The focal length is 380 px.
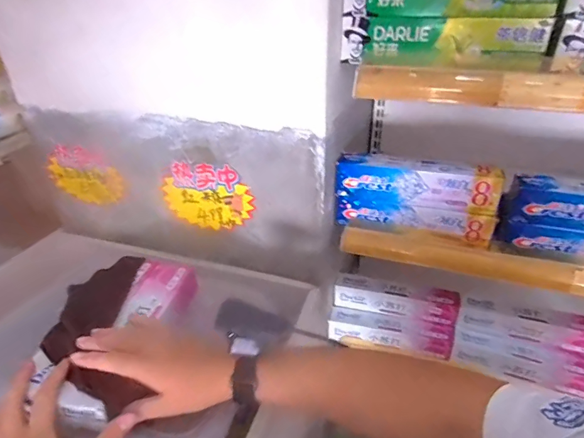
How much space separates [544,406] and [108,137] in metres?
0.649

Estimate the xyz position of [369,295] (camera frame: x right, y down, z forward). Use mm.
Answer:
(154, 153, 762)

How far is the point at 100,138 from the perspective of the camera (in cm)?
62.6

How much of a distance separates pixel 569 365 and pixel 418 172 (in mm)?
442

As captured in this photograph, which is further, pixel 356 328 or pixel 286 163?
pixel 356 328

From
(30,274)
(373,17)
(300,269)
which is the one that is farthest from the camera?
(30,274)

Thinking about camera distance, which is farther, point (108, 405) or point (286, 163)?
point (286, 163)

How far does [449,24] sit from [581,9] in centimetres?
12.9

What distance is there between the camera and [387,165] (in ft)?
1.872

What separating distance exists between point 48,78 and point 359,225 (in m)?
0.533

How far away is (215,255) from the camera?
0.671m

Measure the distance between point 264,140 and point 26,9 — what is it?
37.2cm

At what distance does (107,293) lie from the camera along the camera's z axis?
50.0 centimetres

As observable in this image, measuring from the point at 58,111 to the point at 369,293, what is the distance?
0.638m

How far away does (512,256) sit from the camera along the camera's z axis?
55.9 centimetres

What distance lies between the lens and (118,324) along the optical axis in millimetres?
447

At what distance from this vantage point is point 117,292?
1.650 feet

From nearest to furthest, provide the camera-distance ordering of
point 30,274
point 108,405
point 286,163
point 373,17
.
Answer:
point 108,405
point 373,17
point 286,163
point 30,274

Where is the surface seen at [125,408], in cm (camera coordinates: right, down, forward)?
(-16.4, 18.6, 37.7)

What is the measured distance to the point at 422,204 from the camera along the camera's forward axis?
0.569 meters

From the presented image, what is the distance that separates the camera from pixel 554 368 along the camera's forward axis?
0.659 m

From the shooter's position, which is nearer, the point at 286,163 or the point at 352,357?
the point at 352,357

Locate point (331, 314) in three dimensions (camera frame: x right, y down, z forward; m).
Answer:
(0.080, 0.193, 0.773)
